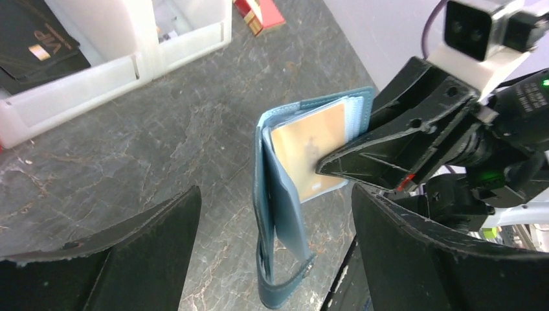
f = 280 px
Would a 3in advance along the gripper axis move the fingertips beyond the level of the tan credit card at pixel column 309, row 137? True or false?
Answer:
True.
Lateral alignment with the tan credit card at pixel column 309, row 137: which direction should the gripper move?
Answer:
right
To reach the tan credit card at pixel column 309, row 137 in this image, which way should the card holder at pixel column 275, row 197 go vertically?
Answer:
up
